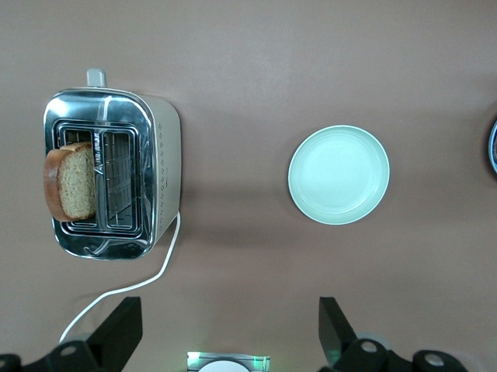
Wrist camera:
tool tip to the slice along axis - 9 inches.
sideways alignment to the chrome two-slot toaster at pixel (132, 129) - 6 inches to the left.
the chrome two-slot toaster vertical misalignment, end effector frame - 5 inches up.
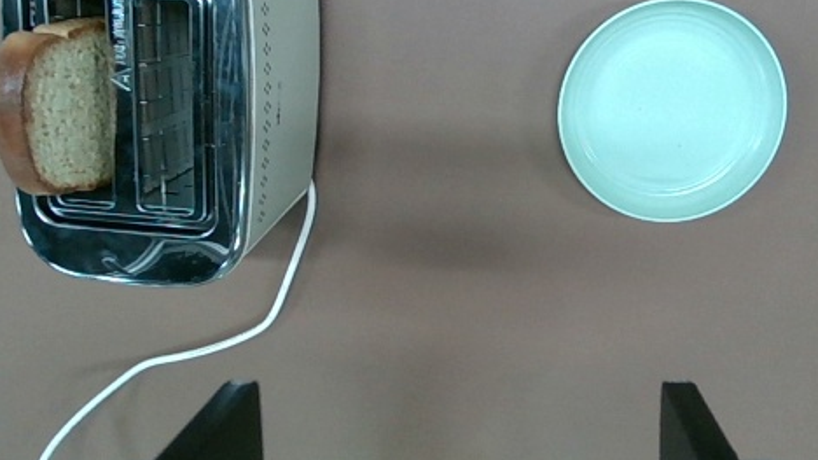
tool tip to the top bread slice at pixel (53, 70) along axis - 9 inches.
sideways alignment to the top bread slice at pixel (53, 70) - 10 inches to the left.
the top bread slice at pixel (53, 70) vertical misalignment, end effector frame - 3 inches up.
